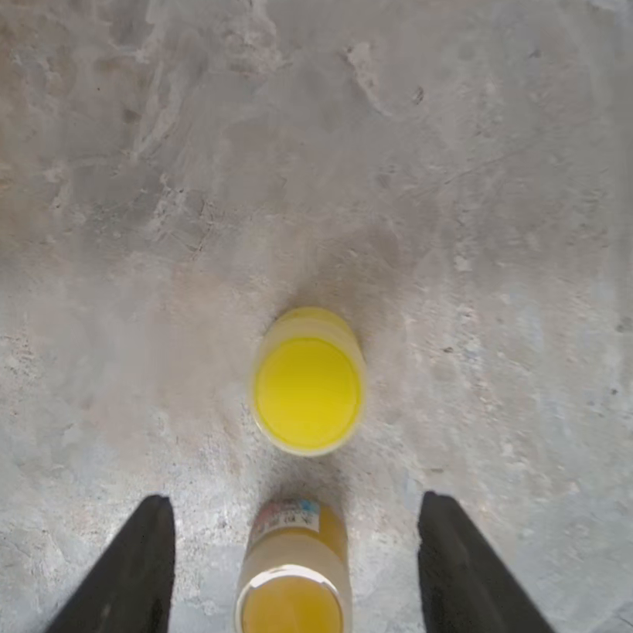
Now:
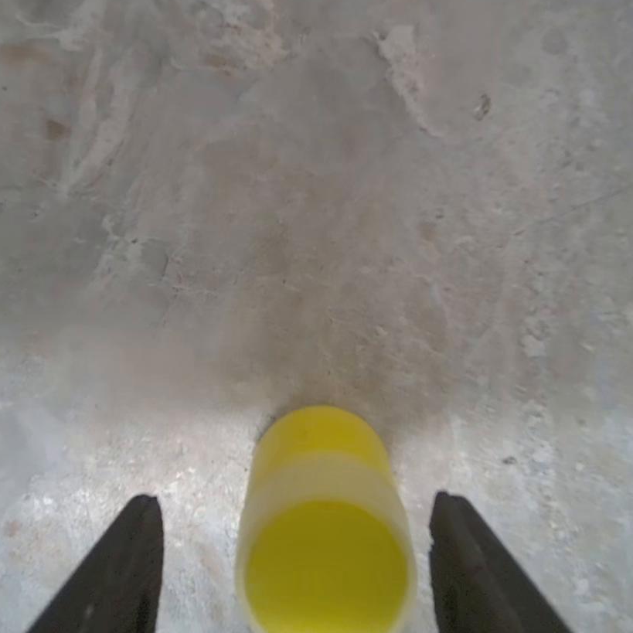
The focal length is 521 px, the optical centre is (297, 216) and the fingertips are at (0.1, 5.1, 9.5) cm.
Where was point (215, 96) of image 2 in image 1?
[237, 91]
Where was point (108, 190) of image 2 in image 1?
[164, 156]
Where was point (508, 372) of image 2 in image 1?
[444, 282]
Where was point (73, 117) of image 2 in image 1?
[143, 107]
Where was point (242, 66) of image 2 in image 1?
[255, 71]
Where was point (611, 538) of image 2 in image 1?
[527, 411]
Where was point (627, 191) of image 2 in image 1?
[522, 151]
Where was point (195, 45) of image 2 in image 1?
[225, 59]
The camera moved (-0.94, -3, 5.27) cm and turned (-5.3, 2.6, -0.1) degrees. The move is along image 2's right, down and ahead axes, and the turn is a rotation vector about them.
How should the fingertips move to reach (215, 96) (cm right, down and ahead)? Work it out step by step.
Same point in image 1: (237, 91)
Lens distortion: small, but non-square pixels can throw off triangulation
Depth ≈ 12.0 cm
Right of the camera ≈ -1.9 cm
Down from the camera ≈ -2.6 cm
From the fingertips = (right, down, depth) - fingertips = (-1.9, -2.6, 12.0) - (0.1, 5.1, 9.5) = (-2.0, -7.7, 2.5) cm
Would closing now pinch that exact spot? no
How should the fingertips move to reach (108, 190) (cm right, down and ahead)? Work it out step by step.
Same point in image 1: (164, 156)
Lens distortion: small
Corrected for the turn = (164, 156) rotated by (5.3, -2.6, 0.1) degrees = (136, 105)
Disparity in y = 105 - 190 = -85 px
Pixels from centre = 105 - 216 = -111 px
Depth = (focal length * move down - pixels from centre * move ahead) / disparity = (521 * (-3) - (-111) * 5.27) / (-85) = (-1563 - (-584.97)) / (-85) = -978.03 / (-85) = 11.5 cm
Right of the camera = (x - centre x) * depth / focal length = (108 - 297) * 11.5 / 521 = -4.2 cm
Down from the camera = (y - centre y) * depth / focal length = (190 - 216) * 11.5 / 521 = -0.6 cm
From the fingertips = (right, down, depth) - fingertips = (-4.2, -0.6, 11.5) - (0.1, 5.1, 9.5) = (-4.3, -5.7, 2.0) cm
Would closing now pinch that exact spot? no
